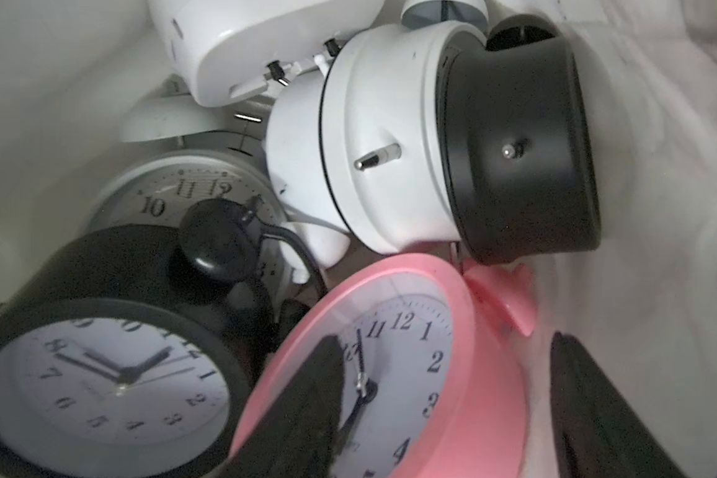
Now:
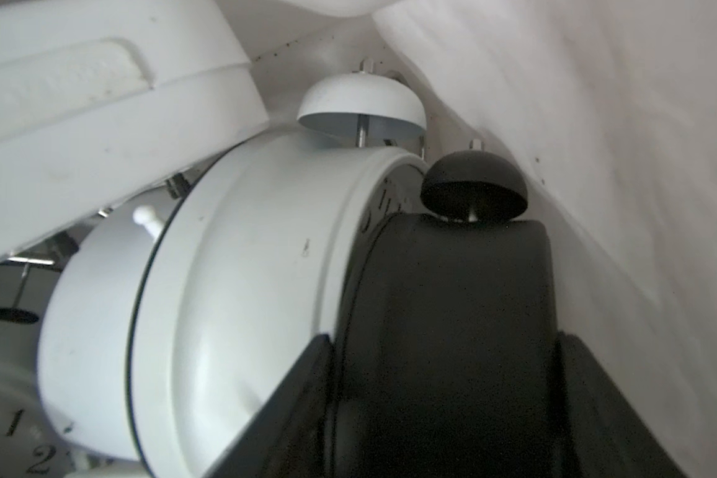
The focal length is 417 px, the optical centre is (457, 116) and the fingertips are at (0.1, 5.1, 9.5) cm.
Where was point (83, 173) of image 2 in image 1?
out of view
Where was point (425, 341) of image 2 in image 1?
[494, 87]
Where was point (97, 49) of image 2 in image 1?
out of view
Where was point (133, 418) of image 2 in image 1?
[323, 156]
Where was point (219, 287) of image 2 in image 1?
[366, 87]
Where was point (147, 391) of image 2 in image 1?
[331, 140]
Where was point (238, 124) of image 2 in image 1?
out of view
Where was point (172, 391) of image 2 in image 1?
[344, 137]
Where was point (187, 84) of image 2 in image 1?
out of view
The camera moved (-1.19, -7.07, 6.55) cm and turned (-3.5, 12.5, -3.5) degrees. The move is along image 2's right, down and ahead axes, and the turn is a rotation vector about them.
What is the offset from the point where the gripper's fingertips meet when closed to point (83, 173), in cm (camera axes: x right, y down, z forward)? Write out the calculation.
Same point in image 1: out of view, so can't triangulate
Estimated depth ≈ 9.7 cm
Right of the camera = (x − centre x) × depth ÷ focal length = (83 − 457) × 9.7 ÷ 417 = -8.7 cm
Down from the camera = (y − centre y) × depth ÷ focal length = (173 − 116) × 9.7 ÷ 417 = 1.3 cm
From the fingertips = (right, down, depth) − fingertips = (-8.7, 1.3, 9.7) − (0.1, 5.1, 9.5) = (-8.8, -3.8, 0.2) cm
Is that point where the fingertips would close? no
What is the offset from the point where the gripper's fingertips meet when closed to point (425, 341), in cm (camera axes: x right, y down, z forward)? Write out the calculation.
Same point in image 1: (494, 87)
Lens distortion: small
Corrected for the turn = (494, 87) rotated by (3.5, -12.5, 3.5) degrees = (405, 61)
Parallax in y = 61 − 341 = -280 px
Pixels from centre = 61 − 116 = -55 px
Depth = (focal length × move down − pixels from centre × move ahead) ÷ parallax = (417 × (-7.07) − (-55) × 6.55) ÷ (-280) = (-2948.19 − (-360.25)) ÷ (-280) = -2587.94 ÷ (-280) = 9.2 cm
Right of the camera ≈ -0.7 cm
Down from the camera ≈ 4.7 cm
From the fingertips = (right, down, depth) − fingertips = (-0.7, 4.7, 9.2) − (0.1, 5.1, 9.5) = (-0.8, -0.4, -0.3) cm
Is that point where the fingertips would close? yes
